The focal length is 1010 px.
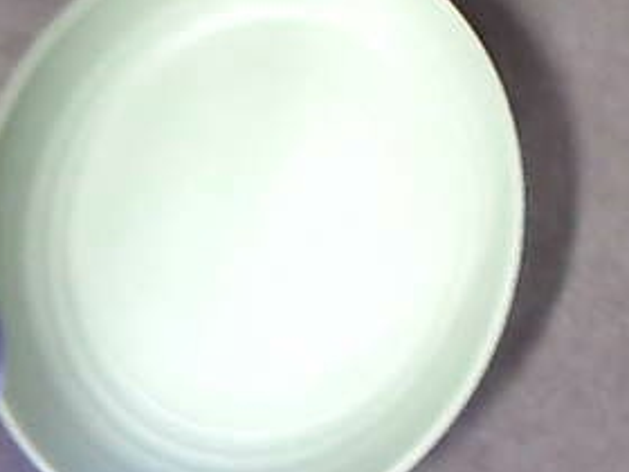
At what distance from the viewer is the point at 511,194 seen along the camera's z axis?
0.987 ft

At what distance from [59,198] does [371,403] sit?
0.14m

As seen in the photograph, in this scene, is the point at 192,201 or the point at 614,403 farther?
the point at 192,201

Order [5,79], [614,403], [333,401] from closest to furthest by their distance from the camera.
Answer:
[614,403] < [333,401] < [5,79]

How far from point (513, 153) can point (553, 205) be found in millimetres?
27

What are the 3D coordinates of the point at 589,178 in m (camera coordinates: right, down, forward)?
(0.085, -0.017, 0.308)

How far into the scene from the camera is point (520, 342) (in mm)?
311

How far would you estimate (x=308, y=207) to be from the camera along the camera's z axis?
0.34 m

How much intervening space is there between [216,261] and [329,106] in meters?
0.07

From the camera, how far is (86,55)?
36.5cm

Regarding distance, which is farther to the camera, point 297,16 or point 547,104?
point 297,16

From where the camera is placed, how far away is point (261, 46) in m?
0.35

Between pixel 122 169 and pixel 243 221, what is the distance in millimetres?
53

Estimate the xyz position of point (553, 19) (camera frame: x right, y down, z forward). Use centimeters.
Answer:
(7.7, -7.0, 31.9)

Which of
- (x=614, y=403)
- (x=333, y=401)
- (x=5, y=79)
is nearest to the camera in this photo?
(x=614, y=403)

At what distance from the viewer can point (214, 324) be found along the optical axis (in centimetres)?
34.8

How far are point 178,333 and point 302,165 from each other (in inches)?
2.79

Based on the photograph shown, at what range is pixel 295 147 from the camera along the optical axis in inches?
13.63

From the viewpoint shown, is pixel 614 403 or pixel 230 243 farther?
pixel 230 243

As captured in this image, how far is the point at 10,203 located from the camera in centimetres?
36.8

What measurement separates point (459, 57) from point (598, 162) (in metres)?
0.05

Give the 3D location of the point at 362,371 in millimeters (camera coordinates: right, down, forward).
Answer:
(15, 43, 326)

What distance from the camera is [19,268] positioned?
368 millimetres
